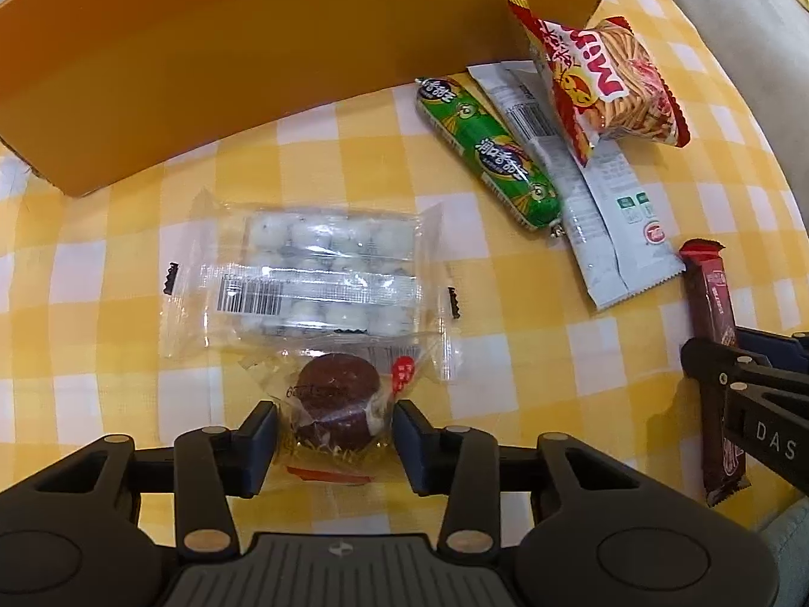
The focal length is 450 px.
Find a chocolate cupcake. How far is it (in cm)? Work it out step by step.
Pixel: (339, 387)
Opposite edges: (336, 353), (340, 451)
Size in pixels = sqrt((340 - 336)^2 + (451 - 353)^2) = 98 px
Real size ≈ 3.2 cm
Distance from the camera = focal length * real size / size in pixels = 450 * 3.2 / 98 = 14.7 cm
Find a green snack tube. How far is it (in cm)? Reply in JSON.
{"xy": [469, 128], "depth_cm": 17.5}
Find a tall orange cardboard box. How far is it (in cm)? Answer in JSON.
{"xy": [110, 39], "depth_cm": 11.7}
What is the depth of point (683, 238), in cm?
17.7
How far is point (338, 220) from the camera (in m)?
0.174
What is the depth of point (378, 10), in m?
0.149
